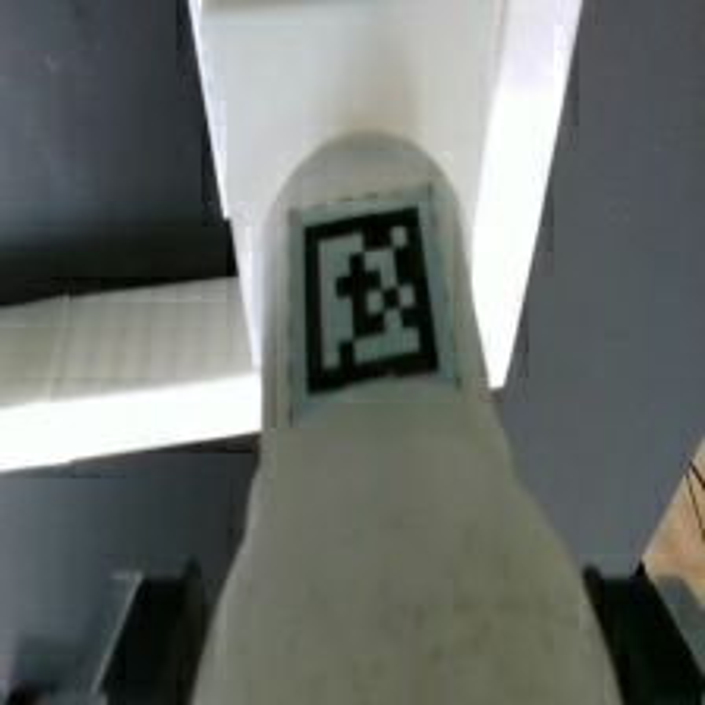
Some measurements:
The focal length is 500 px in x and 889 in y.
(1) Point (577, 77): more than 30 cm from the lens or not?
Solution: no
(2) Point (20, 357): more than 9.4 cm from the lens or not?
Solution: yes
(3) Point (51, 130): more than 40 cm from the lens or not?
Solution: no
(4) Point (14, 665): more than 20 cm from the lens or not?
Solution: yes
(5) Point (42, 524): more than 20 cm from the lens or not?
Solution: yes
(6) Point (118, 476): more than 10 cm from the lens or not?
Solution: yes
